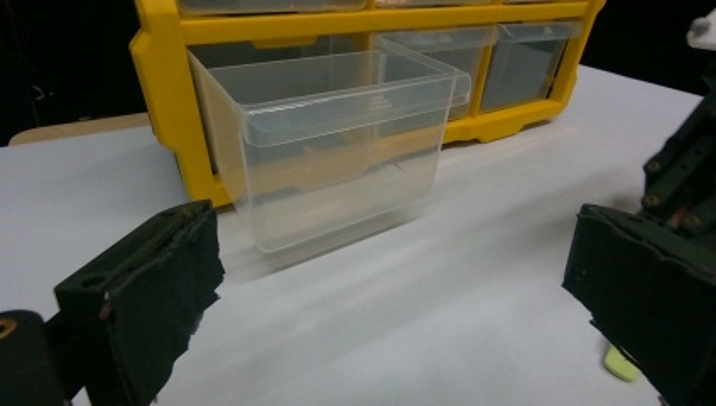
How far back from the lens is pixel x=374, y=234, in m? It's roughly 0.241 metres from the lens.
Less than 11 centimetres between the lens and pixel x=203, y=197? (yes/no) No
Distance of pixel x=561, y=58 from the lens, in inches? It's 14.8 inches away.
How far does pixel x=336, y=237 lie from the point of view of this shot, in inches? 9.4 inches or so.
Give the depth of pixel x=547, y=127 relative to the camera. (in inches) Close to 15.6 inches.
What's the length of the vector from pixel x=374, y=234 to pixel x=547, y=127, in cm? Looks like 27.1 centimetres.
